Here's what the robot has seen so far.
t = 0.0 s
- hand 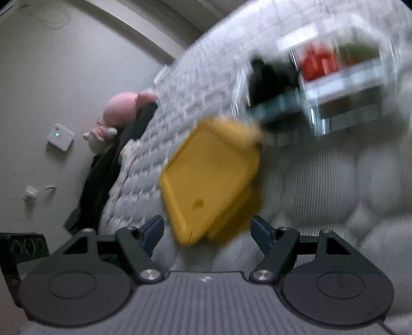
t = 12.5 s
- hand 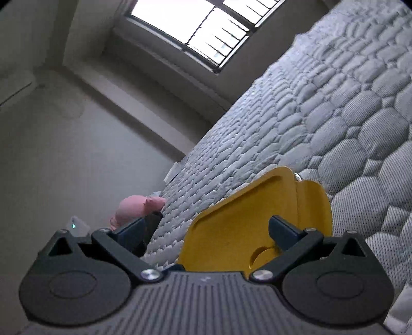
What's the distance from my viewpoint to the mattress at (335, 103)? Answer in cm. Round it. 26 centimetres
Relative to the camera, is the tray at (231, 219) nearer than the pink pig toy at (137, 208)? yes
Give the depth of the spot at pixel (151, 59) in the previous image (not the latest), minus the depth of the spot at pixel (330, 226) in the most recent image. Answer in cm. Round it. 131 centimetres
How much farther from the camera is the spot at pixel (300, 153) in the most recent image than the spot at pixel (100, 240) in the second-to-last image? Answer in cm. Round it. 21 centimetres
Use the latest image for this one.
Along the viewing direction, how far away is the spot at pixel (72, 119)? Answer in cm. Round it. 137 centimetres
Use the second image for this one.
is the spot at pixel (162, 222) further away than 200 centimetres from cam no
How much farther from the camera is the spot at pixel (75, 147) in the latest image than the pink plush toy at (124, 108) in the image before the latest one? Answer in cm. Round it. 40 centimetres
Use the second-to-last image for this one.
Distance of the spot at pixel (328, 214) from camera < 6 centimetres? no
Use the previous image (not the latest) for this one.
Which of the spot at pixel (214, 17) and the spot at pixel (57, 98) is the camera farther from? the spot at pixel (214, 17)
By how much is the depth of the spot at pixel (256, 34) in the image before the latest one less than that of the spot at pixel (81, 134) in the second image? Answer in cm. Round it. 96 centimetres
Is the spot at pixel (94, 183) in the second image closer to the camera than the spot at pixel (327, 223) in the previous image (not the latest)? no
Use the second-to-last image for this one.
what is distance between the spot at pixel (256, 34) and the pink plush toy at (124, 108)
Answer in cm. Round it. 74 centimetres
